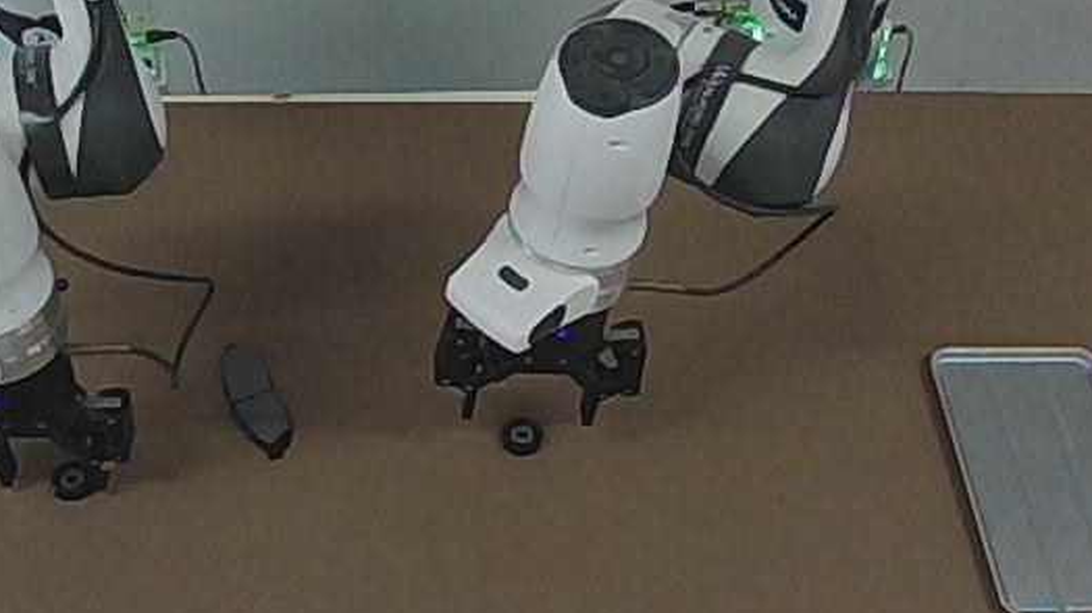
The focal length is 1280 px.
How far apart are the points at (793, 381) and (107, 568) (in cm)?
56.9
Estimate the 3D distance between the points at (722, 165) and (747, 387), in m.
0.317
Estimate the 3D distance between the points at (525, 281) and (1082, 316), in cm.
58.6
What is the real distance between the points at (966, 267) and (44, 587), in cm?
81.8
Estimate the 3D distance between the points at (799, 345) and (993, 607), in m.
0.261
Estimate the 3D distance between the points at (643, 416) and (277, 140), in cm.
44.5
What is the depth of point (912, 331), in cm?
108.4
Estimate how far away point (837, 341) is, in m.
1.084
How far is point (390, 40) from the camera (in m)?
2.006
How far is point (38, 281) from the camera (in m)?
0.797
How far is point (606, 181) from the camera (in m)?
0.739
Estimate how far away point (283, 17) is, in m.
1.948
